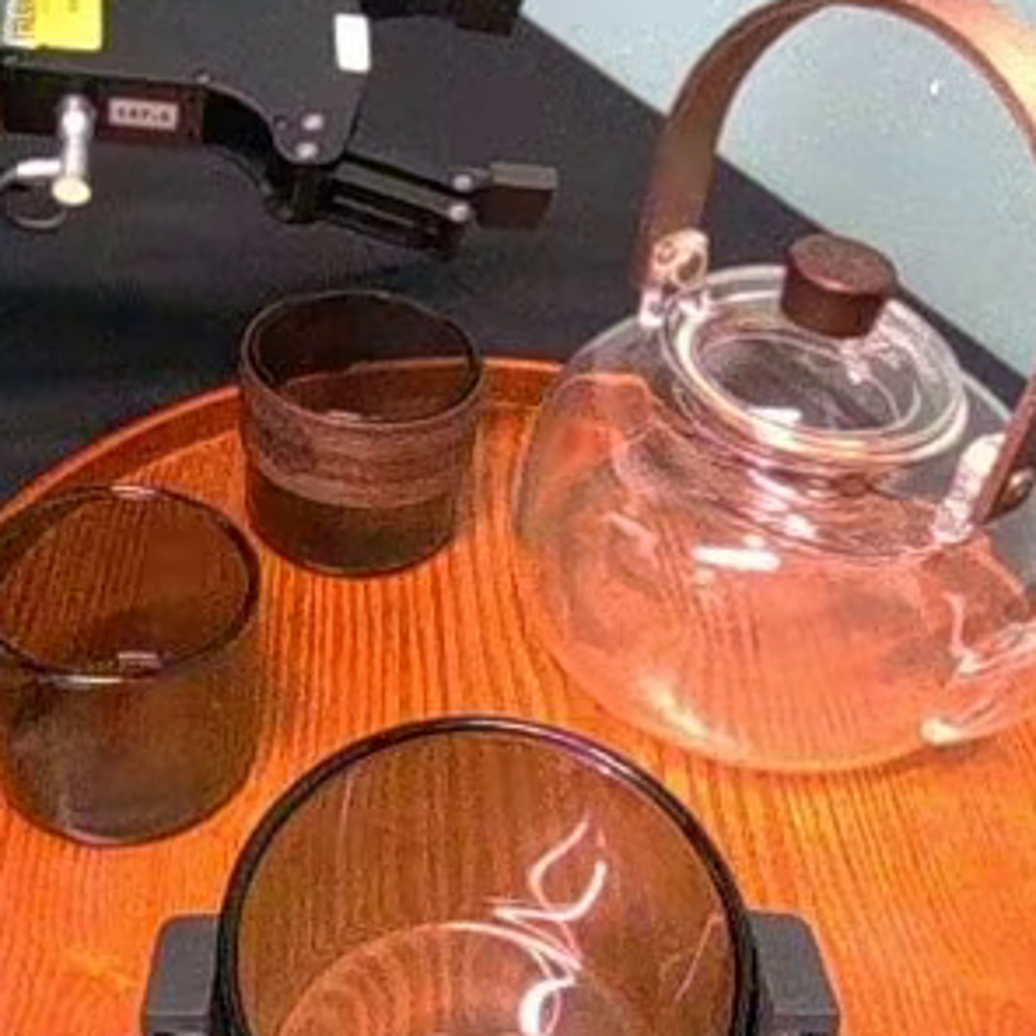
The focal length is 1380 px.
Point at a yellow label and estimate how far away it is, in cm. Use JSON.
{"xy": [50, 12], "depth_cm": 36.2}
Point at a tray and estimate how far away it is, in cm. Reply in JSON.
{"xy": [1006, 897], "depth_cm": 33.9}
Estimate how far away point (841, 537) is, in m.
0.327
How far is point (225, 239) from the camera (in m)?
0.562
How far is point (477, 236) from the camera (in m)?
0.583
